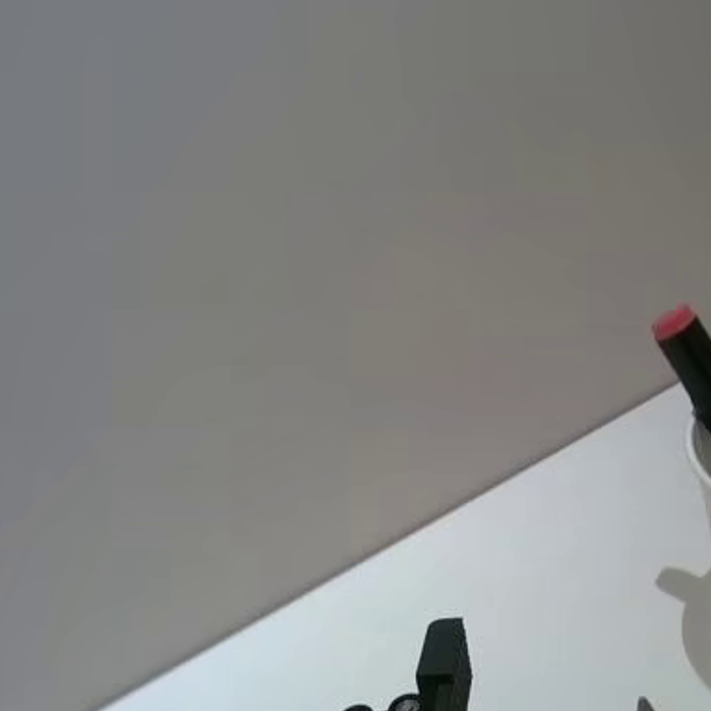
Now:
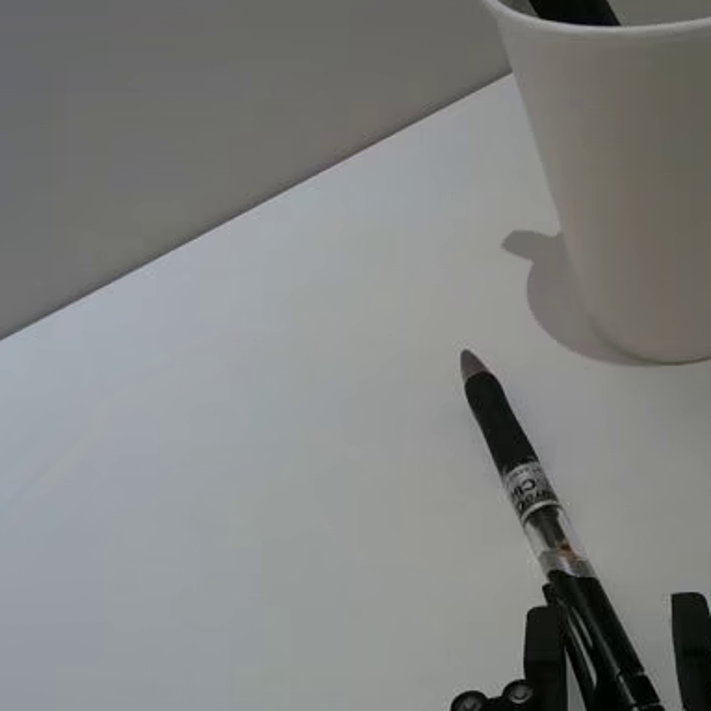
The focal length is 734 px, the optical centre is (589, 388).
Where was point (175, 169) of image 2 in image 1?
[388, 500]
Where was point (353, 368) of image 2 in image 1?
[531, 703]
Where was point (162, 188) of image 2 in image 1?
[375, 515]
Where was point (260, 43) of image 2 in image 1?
[468, 402]
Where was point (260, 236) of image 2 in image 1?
[447, 556]
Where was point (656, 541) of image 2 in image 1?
out of view
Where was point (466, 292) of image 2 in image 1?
[628, 630]
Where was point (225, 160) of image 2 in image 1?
[425, 490]
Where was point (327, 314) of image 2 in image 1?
[506, 643]
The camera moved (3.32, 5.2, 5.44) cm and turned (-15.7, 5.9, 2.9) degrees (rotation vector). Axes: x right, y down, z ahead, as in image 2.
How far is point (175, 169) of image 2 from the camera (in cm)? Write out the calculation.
In image 1: (388, 500)
Lens distortion: small
With the camera's turn undone = (388, 500) rotated by (15.7, -5.9, -2.9) degrees = (306, 310)
Disparity in y = 310 - 169 = 141 px
Pixels from centre = 310 - 388 = -78 px
Depth = (focal length * move down - pixels from centre * move ahead) / disparity = (734 * 5.2 - (-78) * 5.44) / 141 = (3816.8 - (-424.32)) / 141 = 4241.12 / 141 = 30.1 cm
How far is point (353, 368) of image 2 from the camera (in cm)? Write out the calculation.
In image 1: (531, 703)
Lens distortion: small
With the camera's turn undone = (531, 703) rotated by (15.7, -5.9, -2.9) degrees = (471, 491)
Disparity in y = 491 - 368 = 123 px
Pixels from centre = 491 - 388 = 103 px
Depth = (focal length * move down - pixels from centre * move ahead) / disparity = (734 * 5.2 - 103 * 5.44) / 123 = (3816.8 - 560.32) / 123 = 3256.48 / 123 = 26.5 cm
